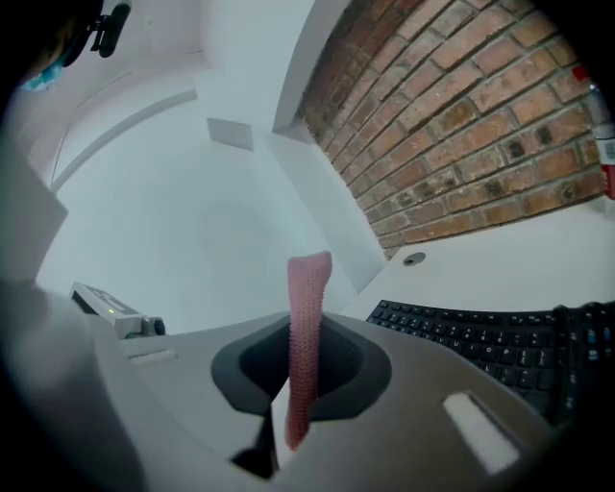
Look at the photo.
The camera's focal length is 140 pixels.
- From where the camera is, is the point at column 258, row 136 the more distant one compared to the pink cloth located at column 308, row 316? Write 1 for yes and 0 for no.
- 1
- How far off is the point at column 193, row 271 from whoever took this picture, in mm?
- Approx. 473 mm.
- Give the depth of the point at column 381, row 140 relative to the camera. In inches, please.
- Approx. 13.8 in.
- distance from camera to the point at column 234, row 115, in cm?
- Approx. 47.4 cm.
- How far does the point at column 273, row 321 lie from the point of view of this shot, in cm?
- Approx. 8.2 cm.
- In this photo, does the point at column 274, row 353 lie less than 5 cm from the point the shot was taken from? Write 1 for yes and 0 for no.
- 0
